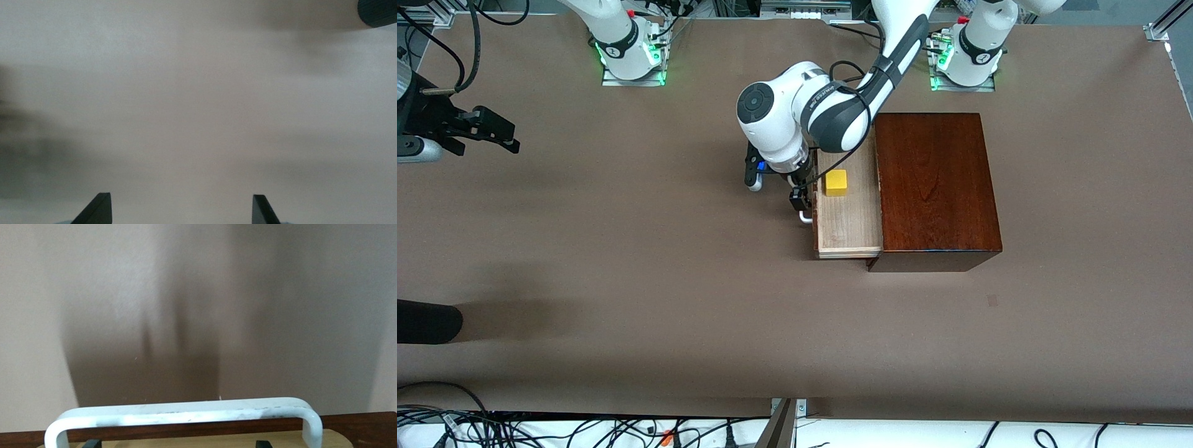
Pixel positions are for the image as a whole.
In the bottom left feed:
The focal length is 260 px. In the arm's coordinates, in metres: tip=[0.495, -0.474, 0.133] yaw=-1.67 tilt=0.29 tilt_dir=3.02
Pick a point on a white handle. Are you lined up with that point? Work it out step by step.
White handle: at (183, 417)
Spot straight below the gripper: (178, 447)
Offset right in the picture ≈ 0.004 m
Offset up in the picture ≈ 0.024 m
Picture right, in the arm's axes = (cos(yaw), sin(yaw)) = (cos(-1.67), sin(-1.67)) = (-0.099, -0.995)
Picture up, in the arm's axes = (-sin(yaw), cos(yaw)) = (0.995, -0.099)
Move = offset right × picture right + offset up × picture up = 0.004 × (-0.099, -0.995) + 0.024 × (0.995, -0.099) = (0.023, -0.006) m
New position = tip + move = (0.495, -0.474) + (0.023, -0.006) = (0.518, -0.480) m
Distance to move = √(0.023² + (-0.006)²) = 0.024 m
Lined up (within 0.02 m)? 0.024 ≥ 0.02, so no
